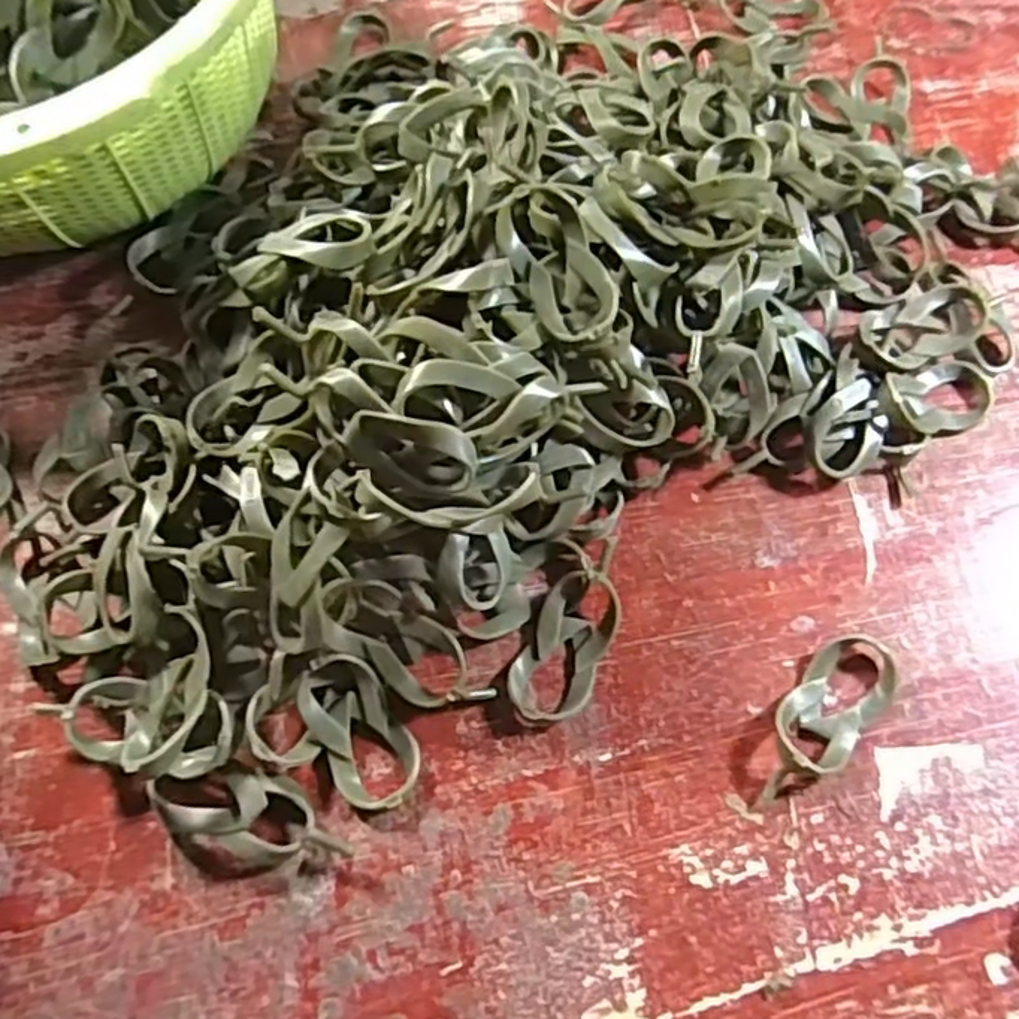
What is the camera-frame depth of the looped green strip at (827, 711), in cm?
23.2
